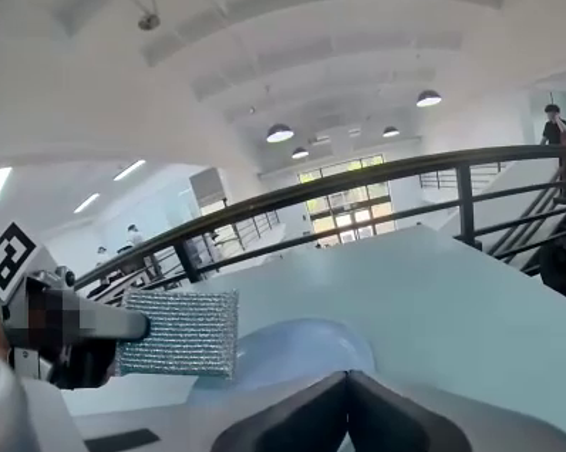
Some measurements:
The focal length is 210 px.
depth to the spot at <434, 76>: 4.10 metres.
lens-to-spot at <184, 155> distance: 4.15 metres.
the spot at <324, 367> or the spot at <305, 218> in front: The spot at <324, 367>.
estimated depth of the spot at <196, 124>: 4.42 metres.
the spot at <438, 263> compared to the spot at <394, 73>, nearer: The spot at <438, 263>.
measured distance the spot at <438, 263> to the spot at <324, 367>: 0.37 metres.
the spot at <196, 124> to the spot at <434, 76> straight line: 5.59 metres.
